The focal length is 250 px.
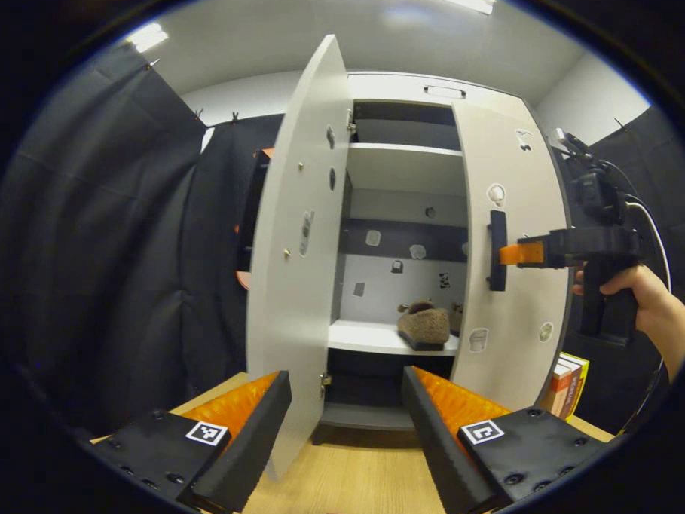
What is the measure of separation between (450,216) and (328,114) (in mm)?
561

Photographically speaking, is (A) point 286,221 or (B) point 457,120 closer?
(A) point 286,221

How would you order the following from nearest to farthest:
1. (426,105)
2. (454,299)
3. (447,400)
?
1. (447,400)
2. (426,105)
3. (454,299)

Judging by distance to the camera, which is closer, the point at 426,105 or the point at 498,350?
the point at 498,350

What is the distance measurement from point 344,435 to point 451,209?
0.88 m

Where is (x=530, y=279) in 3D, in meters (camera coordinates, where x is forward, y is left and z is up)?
(0.379, -0.383, -0.049)

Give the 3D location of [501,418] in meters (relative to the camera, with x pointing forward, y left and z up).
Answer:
(0.060, -0.065, -0.075)

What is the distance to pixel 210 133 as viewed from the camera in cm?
109.8

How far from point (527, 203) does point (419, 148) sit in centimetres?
28.7

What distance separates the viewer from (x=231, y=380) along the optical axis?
0.86 meters

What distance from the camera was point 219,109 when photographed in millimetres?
1167

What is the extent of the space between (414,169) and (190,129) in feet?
3.74

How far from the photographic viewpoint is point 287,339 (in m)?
0.24

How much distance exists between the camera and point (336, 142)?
1.291 feet

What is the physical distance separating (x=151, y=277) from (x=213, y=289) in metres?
0.34

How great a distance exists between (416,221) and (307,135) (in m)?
0.57

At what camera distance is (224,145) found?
109.1cm

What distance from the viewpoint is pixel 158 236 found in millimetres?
794

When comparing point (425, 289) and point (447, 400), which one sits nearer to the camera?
point (447, 400)

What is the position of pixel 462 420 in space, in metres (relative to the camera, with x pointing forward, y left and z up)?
(0.073, -0.053, -0.082)

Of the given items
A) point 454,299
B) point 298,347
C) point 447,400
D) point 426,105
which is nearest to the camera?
point 447,400

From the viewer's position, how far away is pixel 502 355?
0.38 m

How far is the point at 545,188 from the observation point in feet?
1.26
